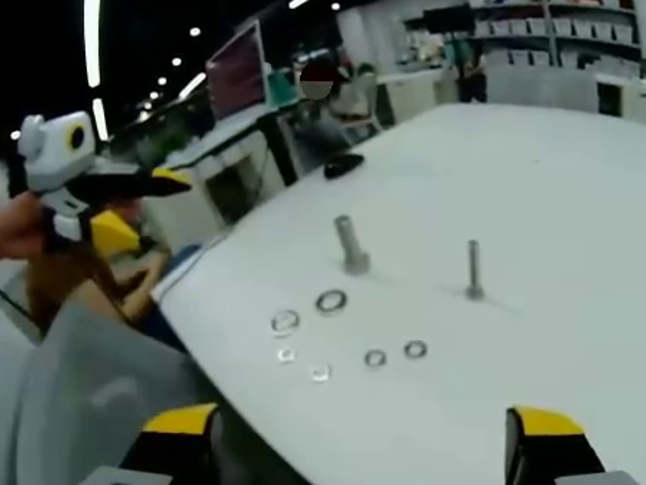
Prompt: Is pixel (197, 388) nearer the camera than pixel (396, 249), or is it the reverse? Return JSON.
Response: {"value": "pixel (197, 388)"}

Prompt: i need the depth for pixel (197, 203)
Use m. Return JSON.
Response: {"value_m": 2.068}

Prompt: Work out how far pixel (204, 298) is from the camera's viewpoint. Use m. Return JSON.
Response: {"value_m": 0.412}

